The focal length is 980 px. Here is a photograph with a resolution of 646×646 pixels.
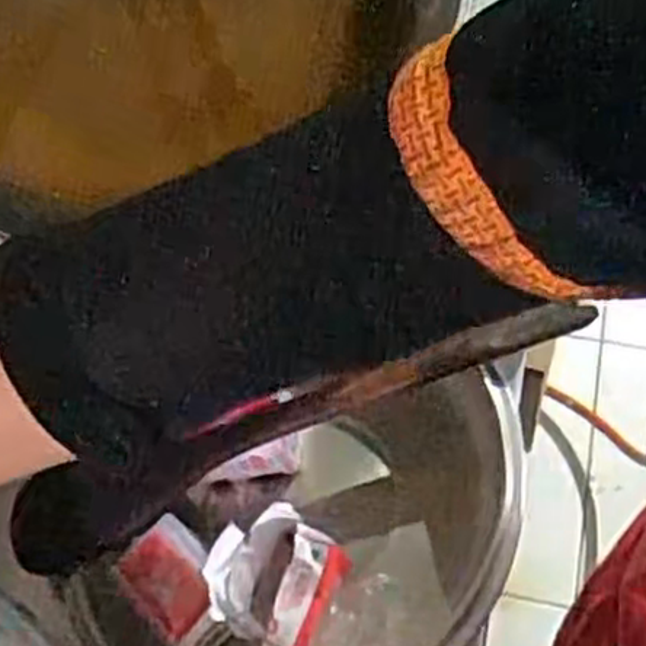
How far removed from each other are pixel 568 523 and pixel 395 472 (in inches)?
27.85

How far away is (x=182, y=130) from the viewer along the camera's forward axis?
3.516 feet

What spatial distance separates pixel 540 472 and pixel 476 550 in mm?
722

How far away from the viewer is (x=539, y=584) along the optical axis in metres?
1.29

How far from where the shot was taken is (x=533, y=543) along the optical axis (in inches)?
51.20

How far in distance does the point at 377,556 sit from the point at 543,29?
421 millimetres

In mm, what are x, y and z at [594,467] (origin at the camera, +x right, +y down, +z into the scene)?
(395, 210, 1422)

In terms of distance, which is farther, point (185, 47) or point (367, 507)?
point (185, 47)

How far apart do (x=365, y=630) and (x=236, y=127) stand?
64.8 centimetres

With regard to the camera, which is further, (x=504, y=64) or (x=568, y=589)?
(x=568, y=589)

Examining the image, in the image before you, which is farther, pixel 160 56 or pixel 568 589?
pixel 568 589

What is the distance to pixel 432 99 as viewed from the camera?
0.27 metres

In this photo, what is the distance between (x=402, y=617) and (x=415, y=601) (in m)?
0.01

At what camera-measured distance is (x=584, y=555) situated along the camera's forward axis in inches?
51.24

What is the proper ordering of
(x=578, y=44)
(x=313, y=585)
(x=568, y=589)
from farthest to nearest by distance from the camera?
(x=568, y=589)
(x=313, y=585)
(x=578, y=44)

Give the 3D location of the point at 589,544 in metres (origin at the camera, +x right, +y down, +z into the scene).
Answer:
(0.355, 0.294, 1.310)

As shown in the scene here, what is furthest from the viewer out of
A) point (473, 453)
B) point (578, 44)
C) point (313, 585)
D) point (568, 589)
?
point (568, 589)

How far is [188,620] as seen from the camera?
2.077 ft

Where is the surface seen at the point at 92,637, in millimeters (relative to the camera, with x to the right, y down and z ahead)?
(-137, 188, 618)

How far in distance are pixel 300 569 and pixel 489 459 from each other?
14.9cm

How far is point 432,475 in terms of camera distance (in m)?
0.68

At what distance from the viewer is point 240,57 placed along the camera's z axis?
3.324ft

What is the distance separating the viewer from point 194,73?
1025 millimetres
